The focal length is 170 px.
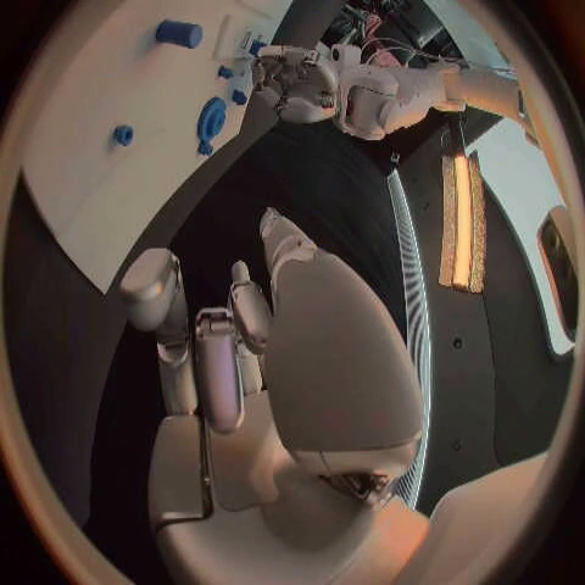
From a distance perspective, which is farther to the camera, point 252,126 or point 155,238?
point 252,126

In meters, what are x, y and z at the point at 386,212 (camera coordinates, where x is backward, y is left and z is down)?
(-1.868, -1.318, -0.859)

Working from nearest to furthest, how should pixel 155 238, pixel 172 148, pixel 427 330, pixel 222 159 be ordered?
pixel 172 148 → pixel 155 238 → pixel 222 159 → pixel 427 330

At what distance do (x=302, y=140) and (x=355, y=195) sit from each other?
67.5cm

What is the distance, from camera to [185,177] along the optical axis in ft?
0.746

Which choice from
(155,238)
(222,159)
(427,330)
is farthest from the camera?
(427,330)

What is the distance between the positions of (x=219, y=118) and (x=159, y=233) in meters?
0.189

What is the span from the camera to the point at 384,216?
5.799 ft

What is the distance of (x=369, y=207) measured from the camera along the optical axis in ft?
5.200

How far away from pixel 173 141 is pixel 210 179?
8.40 inches

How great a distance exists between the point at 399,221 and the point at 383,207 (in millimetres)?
342

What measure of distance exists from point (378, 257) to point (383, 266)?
8.4 cm

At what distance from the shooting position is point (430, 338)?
1.123m

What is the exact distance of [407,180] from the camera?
2.013 meters

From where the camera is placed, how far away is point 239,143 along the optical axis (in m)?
0.393

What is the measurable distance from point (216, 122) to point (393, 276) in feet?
5.561

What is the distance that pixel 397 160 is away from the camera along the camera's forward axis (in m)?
2.226

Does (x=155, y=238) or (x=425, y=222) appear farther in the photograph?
(x=425, y=222)

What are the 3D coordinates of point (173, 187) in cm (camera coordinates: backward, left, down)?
(-20.8, 18.3, -13.7)

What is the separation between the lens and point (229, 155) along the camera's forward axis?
38.1 cm

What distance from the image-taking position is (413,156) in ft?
6.476

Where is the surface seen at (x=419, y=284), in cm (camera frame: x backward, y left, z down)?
(-138.8, -136.4, -7.3)
